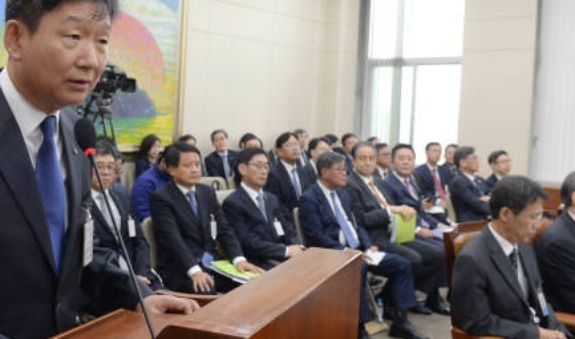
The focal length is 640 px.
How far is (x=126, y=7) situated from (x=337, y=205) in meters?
4.11

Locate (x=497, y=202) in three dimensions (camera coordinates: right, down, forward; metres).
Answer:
(0.94, 0.15, 3.00)

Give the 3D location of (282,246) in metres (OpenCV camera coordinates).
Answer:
(-0.04, 0.56, 4.69)

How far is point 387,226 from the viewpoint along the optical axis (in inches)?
210

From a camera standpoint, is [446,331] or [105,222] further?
[446,331]

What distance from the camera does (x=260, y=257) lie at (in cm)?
470

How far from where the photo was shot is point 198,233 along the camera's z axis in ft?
14.2

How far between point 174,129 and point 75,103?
729 cm

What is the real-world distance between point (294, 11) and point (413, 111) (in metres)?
2.54

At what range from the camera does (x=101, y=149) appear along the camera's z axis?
12.7ft

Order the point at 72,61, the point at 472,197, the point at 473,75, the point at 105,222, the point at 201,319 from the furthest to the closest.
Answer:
the point at 473,75 → the point at 472,197 → the point at 105,222 → the point at 72,61 → the point at 201,319

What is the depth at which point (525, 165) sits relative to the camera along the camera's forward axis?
31.1ft

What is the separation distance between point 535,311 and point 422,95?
7.99 meters

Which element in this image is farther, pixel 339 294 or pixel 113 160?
pixel 113 160

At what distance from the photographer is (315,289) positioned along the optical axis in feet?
3.30

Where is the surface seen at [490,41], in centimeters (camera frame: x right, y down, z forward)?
(296, -187, 974)

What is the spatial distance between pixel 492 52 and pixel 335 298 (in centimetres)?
927

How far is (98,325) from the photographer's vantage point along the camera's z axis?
1.22 metres

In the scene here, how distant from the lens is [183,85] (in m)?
8.35

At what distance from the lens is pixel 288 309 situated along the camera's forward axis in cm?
87

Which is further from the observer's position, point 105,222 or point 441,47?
point 441,47

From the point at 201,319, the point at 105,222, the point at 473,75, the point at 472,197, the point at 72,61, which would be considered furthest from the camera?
the point at 473,75

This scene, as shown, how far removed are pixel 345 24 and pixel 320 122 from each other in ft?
5.41
